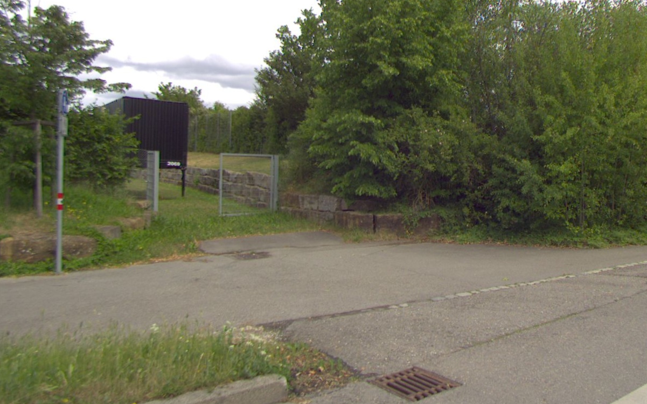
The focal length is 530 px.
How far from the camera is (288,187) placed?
17.3 m

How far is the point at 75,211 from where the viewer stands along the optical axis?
456 inches

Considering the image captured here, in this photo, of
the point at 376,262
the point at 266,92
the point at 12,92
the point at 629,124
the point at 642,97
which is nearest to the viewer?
the point at 376,262

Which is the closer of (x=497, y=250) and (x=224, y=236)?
(x=497, y=250)

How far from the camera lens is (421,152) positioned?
13429mm

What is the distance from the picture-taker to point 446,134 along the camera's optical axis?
1337 centimetres

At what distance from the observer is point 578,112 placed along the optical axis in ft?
39.8

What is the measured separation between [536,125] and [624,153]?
219 centimetres

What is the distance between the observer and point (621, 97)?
38.9ft

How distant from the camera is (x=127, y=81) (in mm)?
11645

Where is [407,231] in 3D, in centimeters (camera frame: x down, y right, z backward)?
(75, 218, -1371)

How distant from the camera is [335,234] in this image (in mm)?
13659

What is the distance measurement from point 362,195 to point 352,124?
189 cm

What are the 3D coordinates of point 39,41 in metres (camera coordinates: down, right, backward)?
(-2.96, -5.36, -10.80)

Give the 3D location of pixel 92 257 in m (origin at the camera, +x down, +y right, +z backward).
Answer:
(0.95, -4.06, -10.18)

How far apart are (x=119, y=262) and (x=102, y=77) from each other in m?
3.87

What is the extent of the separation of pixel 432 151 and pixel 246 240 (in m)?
5.24

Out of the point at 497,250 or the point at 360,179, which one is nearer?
the point at 497,250

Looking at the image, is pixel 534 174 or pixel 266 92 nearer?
pixel 534 174

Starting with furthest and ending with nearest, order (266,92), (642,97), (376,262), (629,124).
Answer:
(266,92) > (629,124) > (642,97) > (376,262)

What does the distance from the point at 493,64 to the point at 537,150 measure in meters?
5.09

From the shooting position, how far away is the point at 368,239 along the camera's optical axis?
13145 millimetres

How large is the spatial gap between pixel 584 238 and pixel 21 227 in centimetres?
1155
